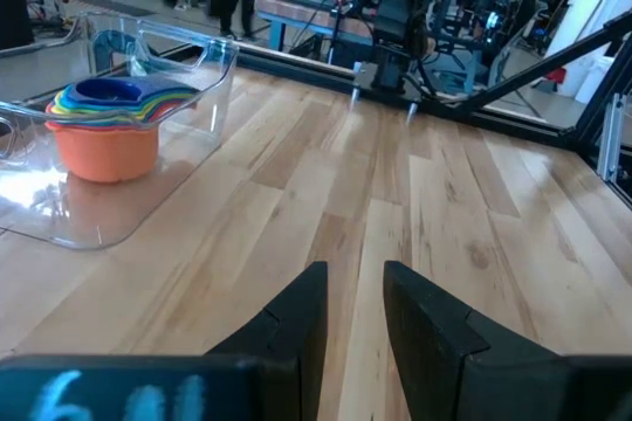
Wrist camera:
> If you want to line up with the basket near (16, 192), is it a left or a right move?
For the basket near (16, 192), it's left.
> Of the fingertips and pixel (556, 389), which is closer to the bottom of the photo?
Pixel (556, 389) is closer to the bottom edge than the fingertips.
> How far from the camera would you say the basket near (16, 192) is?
Maybe 12.1 inches.
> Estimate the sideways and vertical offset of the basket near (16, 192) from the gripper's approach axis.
Go 10.4 inches to the left and 1.3 inches down.
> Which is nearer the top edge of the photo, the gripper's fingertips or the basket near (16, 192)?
The basket near (16, 192) is closer to the top edge than the gripper's fingertips.
